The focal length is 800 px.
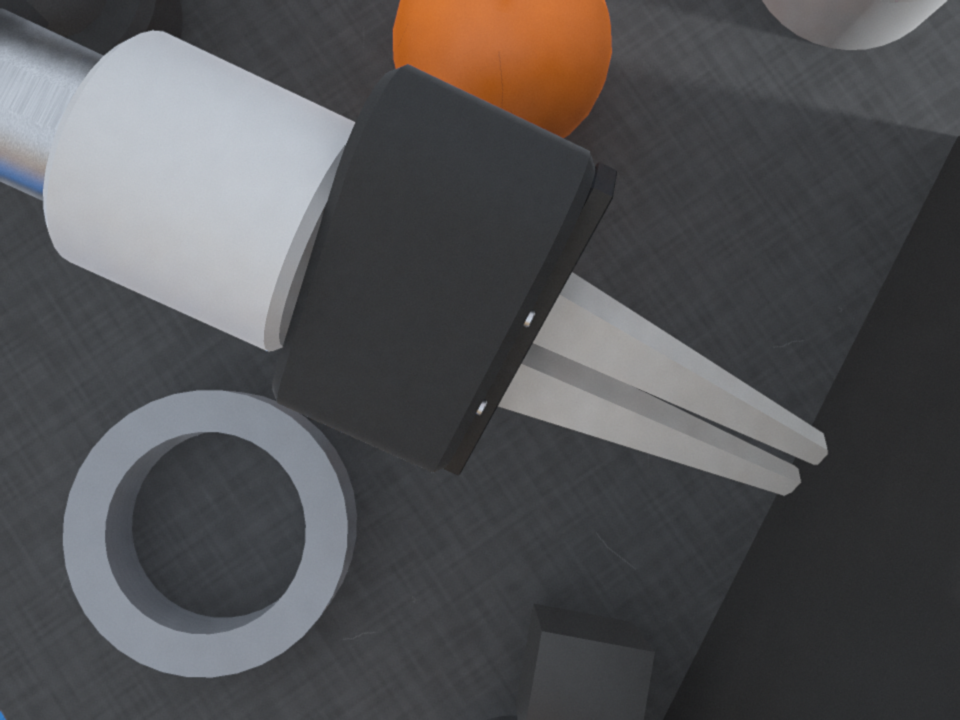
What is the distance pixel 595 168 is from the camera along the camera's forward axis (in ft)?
0.683

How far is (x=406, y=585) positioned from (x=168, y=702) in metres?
0.106

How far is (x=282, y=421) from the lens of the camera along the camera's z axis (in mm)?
304

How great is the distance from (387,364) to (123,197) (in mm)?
79

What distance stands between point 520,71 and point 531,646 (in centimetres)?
21.0

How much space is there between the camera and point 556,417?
0.787 ft

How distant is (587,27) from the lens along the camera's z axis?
10.70 inches

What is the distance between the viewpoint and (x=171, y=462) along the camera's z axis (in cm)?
32.6

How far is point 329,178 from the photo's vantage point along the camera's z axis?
0.656 feet

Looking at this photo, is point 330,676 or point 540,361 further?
point 330,676

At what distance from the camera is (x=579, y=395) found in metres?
0.234

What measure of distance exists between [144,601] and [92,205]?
175mm

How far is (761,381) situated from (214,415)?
0.220 meters

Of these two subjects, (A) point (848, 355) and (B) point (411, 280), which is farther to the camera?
(A) point (848, 355)

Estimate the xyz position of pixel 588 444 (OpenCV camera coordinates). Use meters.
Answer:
(0.045, 0.035, 0.328)

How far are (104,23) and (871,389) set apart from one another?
1.048 ft

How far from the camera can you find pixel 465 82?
0.270 meters

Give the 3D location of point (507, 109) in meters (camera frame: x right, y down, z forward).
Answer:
(0.009, -0.086, 0.274)

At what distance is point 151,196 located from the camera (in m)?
0.195

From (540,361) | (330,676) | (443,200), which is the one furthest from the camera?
(330,676)

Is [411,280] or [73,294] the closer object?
[411,280]

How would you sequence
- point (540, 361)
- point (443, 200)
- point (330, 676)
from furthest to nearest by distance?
point (330, 676) → point (540, 361) → point (443, 200)

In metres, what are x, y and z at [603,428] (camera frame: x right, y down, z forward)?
(0.037, 0.021, 0.240)
